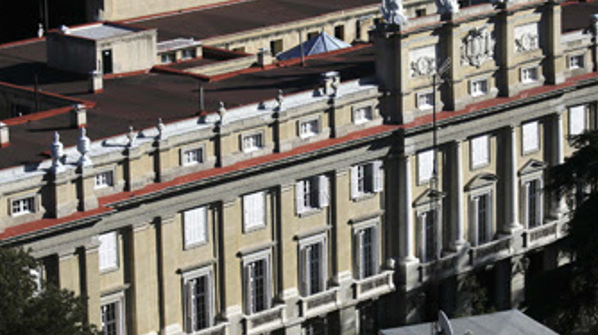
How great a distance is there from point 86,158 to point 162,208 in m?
4.35

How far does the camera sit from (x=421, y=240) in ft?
249

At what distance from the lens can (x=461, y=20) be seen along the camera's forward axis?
75.6m

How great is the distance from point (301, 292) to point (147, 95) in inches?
390

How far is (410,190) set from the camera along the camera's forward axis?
7495cm

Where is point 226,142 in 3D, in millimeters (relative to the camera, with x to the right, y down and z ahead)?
(-2670, -924, 68509)

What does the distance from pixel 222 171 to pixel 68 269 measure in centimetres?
759

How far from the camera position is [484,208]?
78.6m

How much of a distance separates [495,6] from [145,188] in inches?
754

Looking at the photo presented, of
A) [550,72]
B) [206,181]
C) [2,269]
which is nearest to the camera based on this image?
[2,269]

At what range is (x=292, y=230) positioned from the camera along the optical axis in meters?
71.4

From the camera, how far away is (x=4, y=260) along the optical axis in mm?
55502

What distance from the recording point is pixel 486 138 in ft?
256

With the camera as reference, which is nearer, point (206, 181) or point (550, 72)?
point (206, 181)

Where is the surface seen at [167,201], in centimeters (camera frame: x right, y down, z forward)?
(-471, 122, 6663)

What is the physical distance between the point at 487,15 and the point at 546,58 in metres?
4.37

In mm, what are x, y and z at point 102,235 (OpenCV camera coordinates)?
(-6824, 2370, 64882)

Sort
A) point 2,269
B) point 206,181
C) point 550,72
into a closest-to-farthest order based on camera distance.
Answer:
point 2,269 → point 206,181 → point 550,72

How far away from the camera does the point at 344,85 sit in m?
72.9

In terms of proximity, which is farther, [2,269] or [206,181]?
[206,181]

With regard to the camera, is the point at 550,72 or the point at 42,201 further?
the point at 550,72

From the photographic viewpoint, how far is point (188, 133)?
6705 centimetres

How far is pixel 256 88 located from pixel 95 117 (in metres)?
7.09
